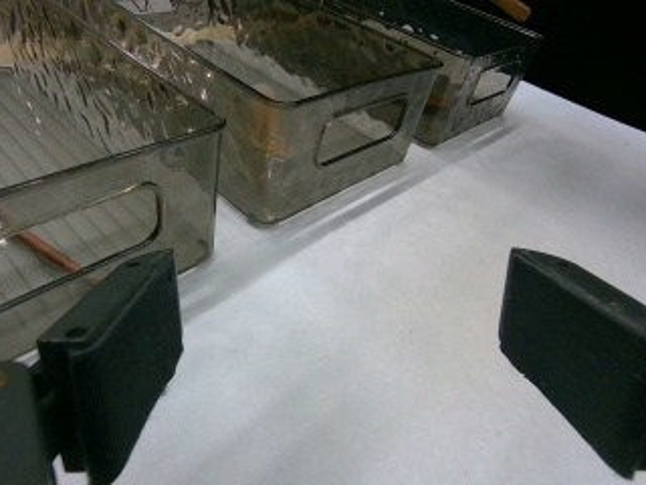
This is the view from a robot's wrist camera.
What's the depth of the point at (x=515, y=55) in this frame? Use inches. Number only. 14.9
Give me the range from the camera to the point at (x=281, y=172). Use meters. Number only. 0.228
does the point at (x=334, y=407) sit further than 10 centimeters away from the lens Yep
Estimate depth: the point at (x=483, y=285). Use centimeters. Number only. 25.1
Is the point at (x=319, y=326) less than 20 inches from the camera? Yep
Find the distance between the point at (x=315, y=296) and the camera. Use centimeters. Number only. 21.9
